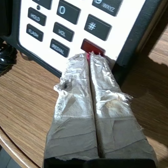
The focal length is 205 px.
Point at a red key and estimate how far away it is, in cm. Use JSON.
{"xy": [92, 46], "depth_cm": 12.0}
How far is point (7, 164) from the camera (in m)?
0.510
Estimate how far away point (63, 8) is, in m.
0.118
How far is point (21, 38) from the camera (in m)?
0.150
